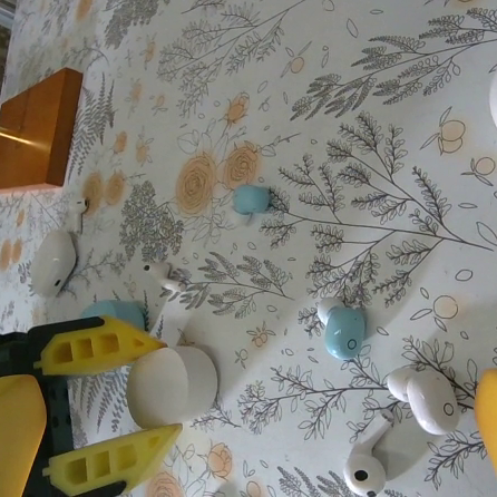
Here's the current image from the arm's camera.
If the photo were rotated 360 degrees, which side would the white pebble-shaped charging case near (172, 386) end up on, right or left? left
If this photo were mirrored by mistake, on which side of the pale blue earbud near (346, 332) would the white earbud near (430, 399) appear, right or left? left
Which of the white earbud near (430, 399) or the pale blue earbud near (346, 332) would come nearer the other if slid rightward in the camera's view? the pale blue earbud
